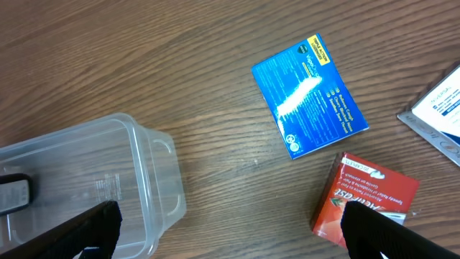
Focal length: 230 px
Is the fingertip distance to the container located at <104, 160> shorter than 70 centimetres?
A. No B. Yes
B. Yes

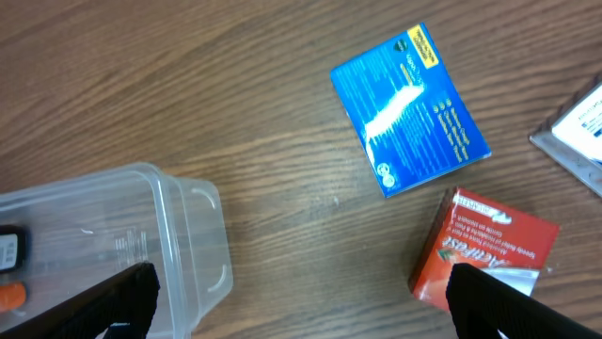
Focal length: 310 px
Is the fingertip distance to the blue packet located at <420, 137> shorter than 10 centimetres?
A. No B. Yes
A. No

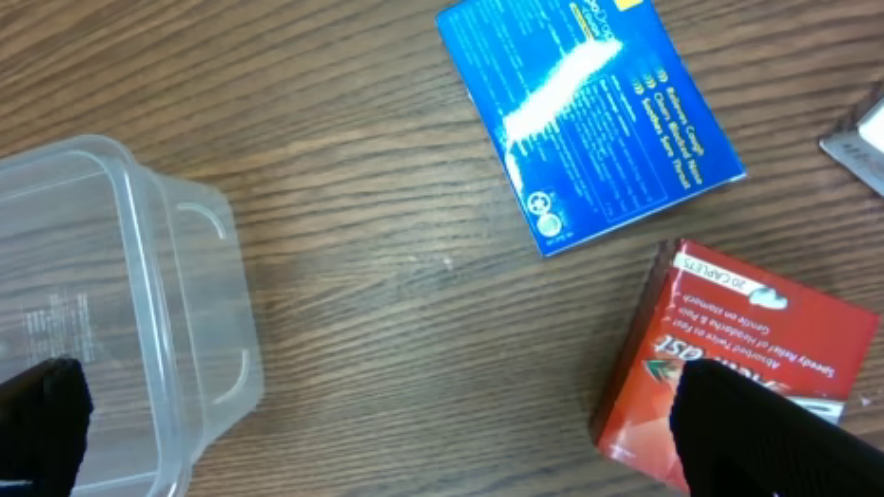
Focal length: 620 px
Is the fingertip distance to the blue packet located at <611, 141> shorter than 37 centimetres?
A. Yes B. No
A. Yes

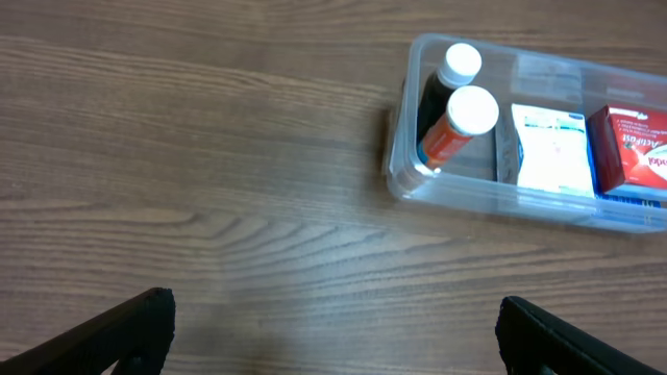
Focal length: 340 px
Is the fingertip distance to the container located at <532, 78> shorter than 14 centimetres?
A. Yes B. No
B. No

